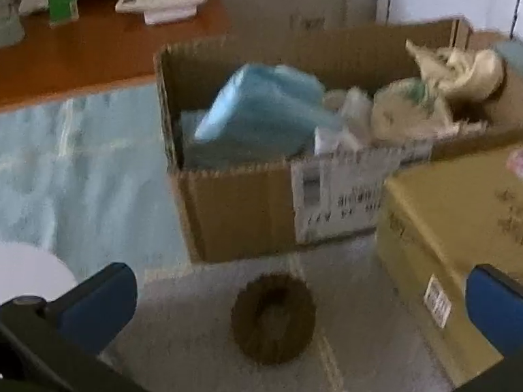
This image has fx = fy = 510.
Input: How wide is the dark brown scrunchie at <271, 291> from the gripper's point of view?
Output: 4.0 cm
Input: What's the range from the camera to the dark brown scrunchie at <271, 291>?
Output: 24.4 cm
Input: How far back from the lens is the wooden nightstand at <101, 52>?
Output: 60.8 cm
